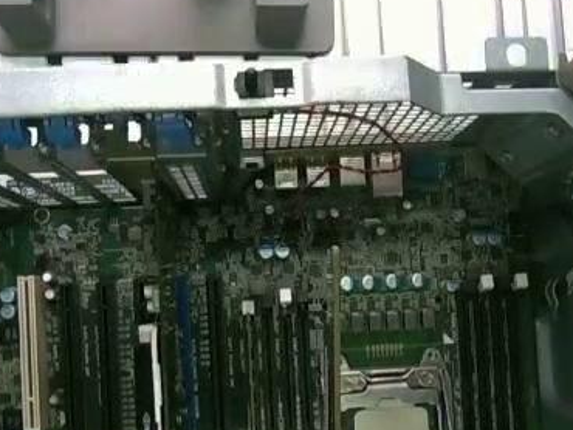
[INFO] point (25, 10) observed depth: 0.35 metres.
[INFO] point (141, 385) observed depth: 0.28 metres.
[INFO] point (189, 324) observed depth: 0.35 metres.
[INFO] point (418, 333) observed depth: 0.35 metres.
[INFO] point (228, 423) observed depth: 0.34 metres.
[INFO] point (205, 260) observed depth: 0.35 metres.
